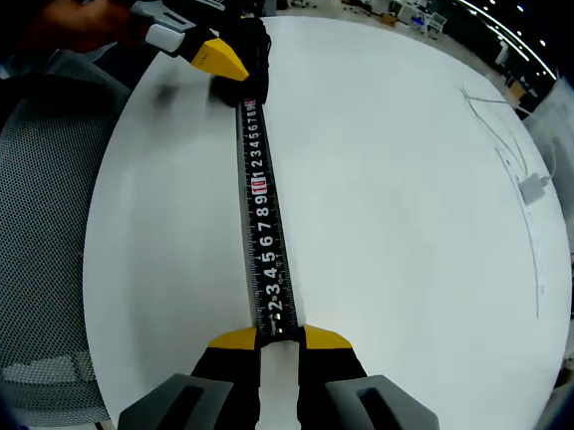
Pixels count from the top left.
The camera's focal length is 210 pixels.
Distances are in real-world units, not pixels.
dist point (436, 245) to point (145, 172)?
26.3 centimetres
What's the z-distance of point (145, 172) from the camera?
15.9 centimetres
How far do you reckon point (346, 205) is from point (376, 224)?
2.7 centimetres
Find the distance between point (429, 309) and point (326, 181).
13.2 centimetres
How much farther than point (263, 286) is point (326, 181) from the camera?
4.6 centimetres
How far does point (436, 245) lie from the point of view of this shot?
14.5 centimetres
